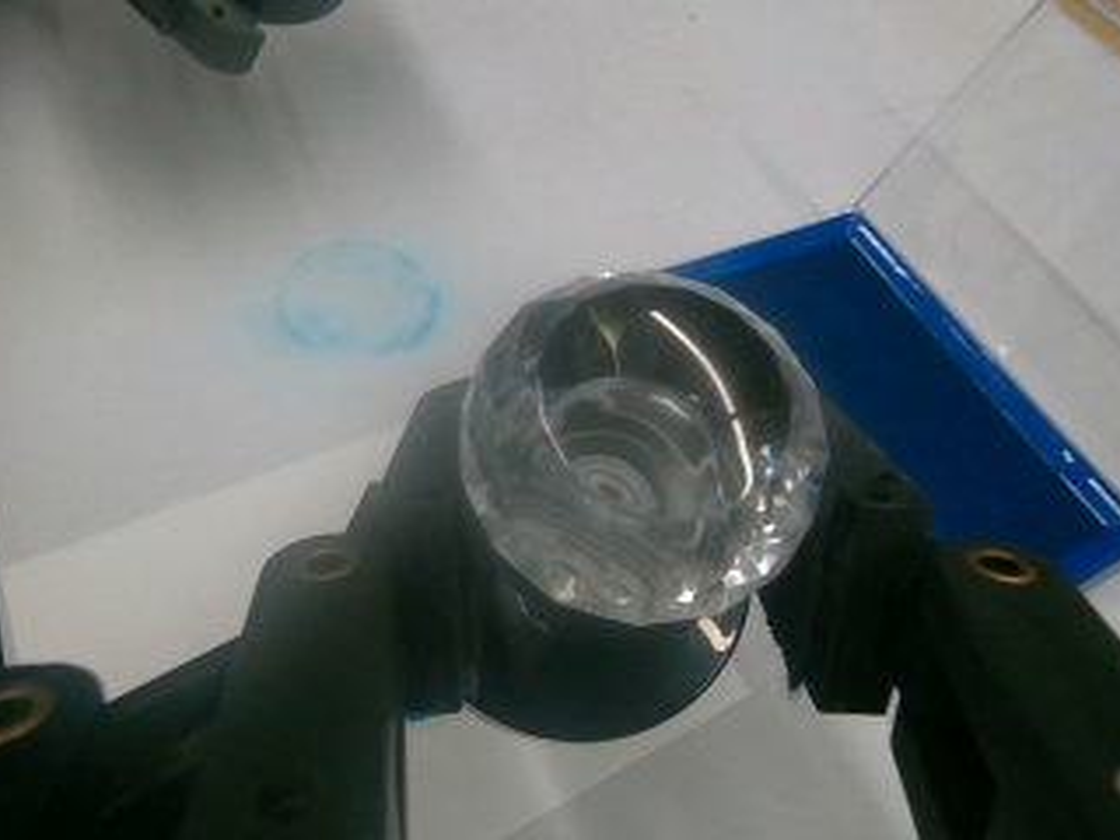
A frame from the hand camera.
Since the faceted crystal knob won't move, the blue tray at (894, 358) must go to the left in the image to meet it.
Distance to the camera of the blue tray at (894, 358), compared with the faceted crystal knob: farther.
